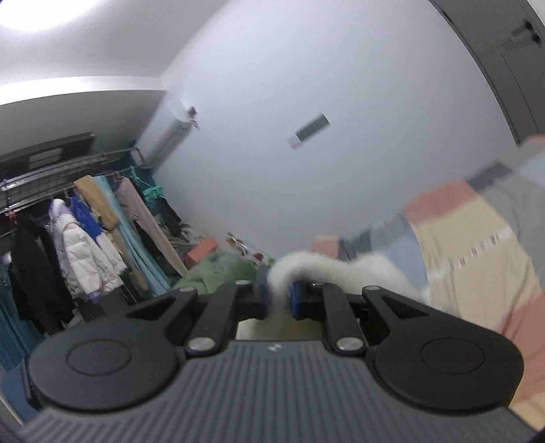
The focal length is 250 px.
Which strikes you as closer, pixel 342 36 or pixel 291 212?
pixel 342 36

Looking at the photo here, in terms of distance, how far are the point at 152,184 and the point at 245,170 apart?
3.766 feet

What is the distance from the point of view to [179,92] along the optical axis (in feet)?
7.12

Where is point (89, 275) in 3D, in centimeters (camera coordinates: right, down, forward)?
(-112.7, 38.1, 118.6)

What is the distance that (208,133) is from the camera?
2183mm

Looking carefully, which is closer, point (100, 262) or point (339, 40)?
point (100, 262)

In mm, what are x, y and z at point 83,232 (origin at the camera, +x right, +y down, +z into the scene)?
(-1204, 130, 1247)

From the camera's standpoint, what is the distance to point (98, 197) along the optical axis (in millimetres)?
1565

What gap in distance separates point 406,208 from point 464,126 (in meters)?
1.22

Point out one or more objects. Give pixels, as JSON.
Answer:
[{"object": "clothes rack", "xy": [42, 196]}]

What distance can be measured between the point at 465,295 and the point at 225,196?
85.10 inches

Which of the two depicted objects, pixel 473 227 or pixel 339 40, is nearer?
pixel 473 227

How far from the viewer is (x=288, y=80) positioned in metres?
1.76

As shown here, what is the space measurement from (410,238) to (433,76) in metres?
1.42

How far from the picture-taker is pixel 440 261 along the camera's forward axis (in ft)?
1.55

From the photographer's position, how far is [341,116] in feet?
5.59

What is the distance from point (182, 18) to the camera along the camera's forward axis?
162.5 cm

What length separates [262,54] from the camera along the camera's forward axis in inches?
69.27
